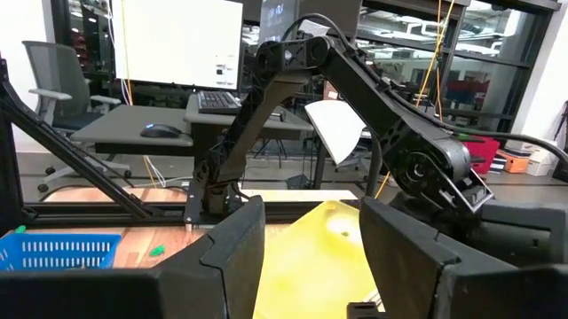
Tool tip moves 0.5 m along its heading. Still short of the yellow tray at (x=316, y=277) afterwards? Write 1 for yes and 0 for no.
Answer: 0
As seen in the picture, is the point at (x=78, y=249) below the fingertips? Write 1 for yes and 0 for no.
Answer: 1
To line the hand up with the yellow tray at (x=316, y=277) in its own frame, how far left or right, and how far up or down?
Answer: right: 0.035 m, then down: 0.309 m
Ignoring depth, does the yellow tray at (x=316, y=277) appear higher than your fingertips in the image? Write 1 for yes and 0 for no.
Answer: 0
